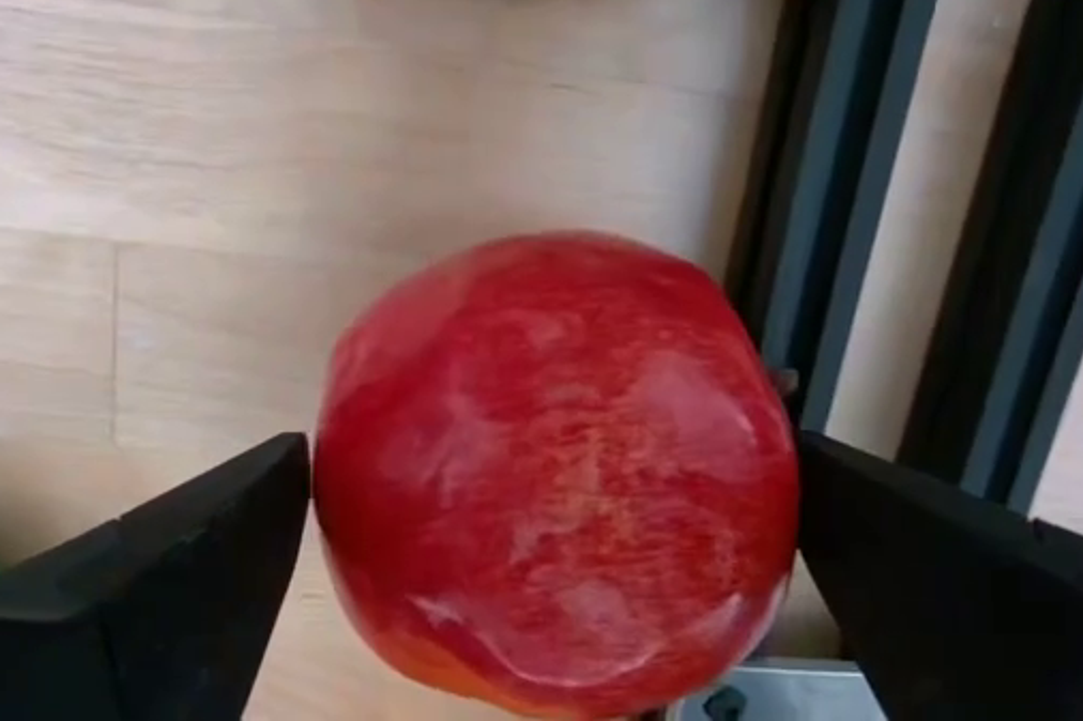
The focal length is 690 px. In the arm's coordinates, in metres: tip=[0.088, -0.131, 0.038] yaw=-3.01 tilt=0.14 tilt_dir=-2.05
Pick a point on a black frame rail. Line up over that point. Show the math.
Black frame rail: at (987, 272)
Going straight down, the gripper lands at: (542, 457)
Gap right in the image ≈ 0.106 m
Gap up in the image ≈ 0.023 m
Image right, in the arm's axes = (cos(yaw), sin(yaw)) = (cos(-3.01), sin(-3.01)) = (-0.991, -0.131)
Image up, in the arm's axes = (-sin(yaw), cos(yaw)) = (0.131, -0.991)
Move = gap right · image right + gap up · image up = 0.106 · (-0.991, -0.131) + 0.023 · (0.131, -0.991) = (-0.102, -0.037) m
New position = tip + move = (0.088, -0.131) + (-0.102, -0.037) = (-0.014, -0.168) m
Length of the move = √((-0.102)² + (-0.037)²) = 0.109 m
Already lined up (within 0.02 m)? 0.109 ≥ 0.02, so no
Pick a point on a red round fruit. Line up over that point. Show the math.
Red round fruit: at (557, 467)
Going straight down, the gripper lands at: (542, 457)
Gap right in the image ≈ -0.003 m
Gap up in the image ≈ 0.009 m
Image right, in the arm's axes = (cos(yaw), sin(yaw)) = (cos(-3.01), sin(-3.01)) = (-0.991, -0.131)
Image up, in the arm's axes = (-sin(yaw), cos(yaw)) = (0.131, -0.991)
Move = gap right · image right + gap up · image up = -0.003 · (-0.991, -0.131) + 0.009 · (0.131, -0.991) = (0.004, -0.009) m
New position = tip + move = (0.088, -0.131) + (0.004, -0.009) = (0.092, -0.140) m
Length of the move = √(0.004² + (-0.009)²) = 0.010 m
Already lined up (within 0.02 m)? 0.010 < 0.02, so yes
